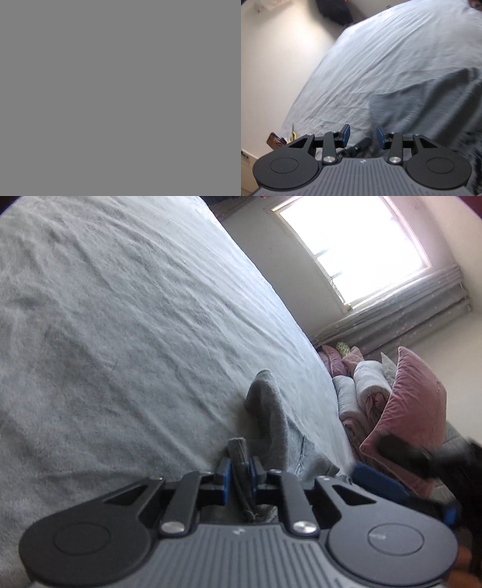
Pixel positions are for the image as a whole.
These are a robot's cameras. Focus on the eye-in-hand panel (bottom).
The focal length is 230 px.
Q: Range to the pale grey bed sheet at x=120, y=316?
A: 13.4 centimeters.
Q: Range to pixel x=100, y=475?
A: 8.4 centimeters.
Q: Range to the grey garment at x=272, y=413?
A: 21.2 centimeters.
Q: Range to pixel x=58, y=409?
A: 7.8 centimeters.
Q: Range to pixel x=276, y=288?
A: 200.4 centimeters.
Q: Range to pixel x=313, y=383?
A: 65.1 centimeters.
